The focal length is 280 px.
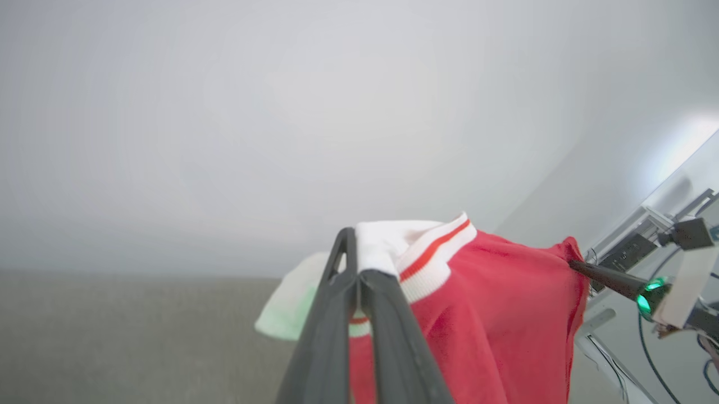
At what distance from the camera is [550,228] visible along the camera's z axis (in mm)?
655

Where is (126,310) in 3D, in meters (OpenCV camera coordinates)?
(-0.207, 0.107, 0.241)

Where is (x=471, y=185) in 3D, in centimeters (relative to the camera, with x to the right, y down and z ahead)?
(20.3, -1.2, 49.7)

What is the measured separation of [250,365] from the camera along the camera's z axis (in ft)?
0.81

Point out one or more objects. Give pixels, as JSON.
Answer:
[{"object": "garment", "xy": [506, 315]}]

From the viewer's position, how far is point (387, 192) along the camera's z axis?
458mm

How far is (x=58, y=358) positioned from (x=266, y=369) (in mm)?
156

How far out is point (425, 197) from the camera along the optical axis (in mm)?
481

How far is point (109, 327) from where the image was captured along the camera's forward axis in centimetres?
22.4

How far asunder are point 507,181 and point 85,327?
609mm

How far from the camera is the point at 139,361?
214 mm

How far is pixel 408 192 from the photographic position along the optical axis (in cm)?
46.7

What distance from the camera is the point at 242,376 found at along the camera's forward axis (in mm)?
237

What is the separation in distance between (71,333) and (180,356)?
0.09m
